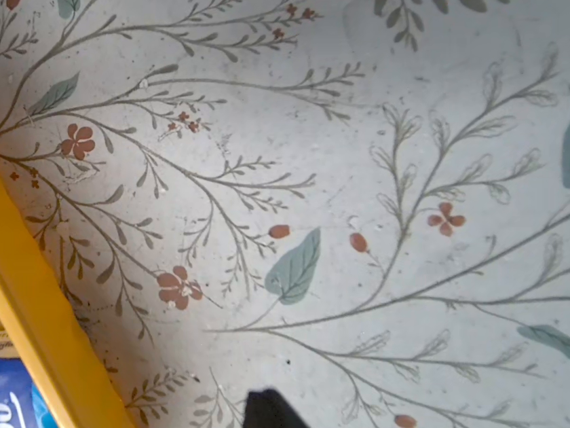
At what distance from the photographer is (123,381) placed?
216mm

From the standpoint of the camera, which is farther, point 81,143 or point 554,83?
point 554,83

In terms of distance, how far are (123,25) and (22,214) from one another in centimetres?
9.7

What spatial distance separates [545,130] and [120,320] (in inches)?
7.42

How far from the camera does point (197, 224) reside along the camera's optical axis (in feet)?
0.68

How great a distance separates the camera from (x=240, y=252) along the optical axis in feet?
0.70

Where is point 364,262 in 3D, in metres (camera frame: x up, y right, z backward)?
(-0.018, 0.029, -0.220)

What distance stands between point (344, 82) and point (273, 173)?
4.5cm

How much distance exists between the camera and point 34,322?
0.15 meters

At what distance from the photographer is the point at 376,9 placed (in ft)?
0.66

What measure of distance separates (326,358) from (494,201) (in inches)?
3.53

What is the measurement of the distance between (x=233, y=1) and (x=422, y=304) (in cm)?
14.2

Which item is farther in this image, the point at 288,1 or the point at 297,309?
the point at 297,309

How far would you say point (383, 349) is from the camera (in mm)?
227

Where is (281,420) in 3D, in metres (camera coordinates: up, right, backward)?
(-0.034, -0.002, -0.090)

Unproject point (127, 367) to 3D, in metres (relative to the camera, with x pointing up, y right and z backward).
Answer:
(-0.069, -0.074, -0.215)

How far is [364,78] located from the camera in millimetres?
206

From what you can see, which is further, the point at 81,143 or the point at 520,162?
the point at 520,162

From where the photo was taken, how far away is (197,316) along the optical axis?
0.21 meters

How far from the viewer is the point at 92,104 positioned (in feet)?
0.63

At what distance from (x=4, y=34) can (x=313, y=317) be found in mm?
185
